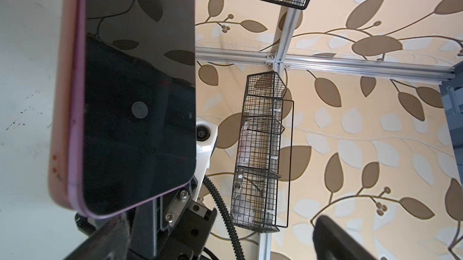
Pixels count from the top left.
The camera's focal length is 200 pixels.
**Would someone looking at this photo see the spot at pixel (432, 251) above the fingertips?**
no

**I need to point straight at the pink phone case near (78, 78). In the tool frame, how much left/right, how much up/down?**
5.2 cm to the left, 6.7 cm up

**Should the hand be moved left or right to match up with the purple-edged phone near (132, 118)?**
left

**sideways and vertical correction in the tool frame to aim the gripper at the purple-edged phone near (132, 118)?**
4.0 cm to the left, 4.7 cm up

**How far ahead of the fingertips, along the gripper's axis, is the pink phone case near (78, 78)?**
0.7 cm

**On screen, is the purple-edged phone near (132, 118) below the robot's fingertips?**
no

